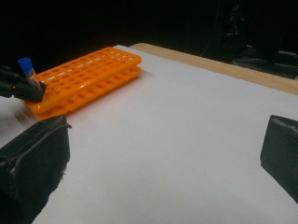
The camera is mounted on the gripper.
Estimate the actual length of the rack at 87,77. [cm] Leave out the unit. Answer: 24
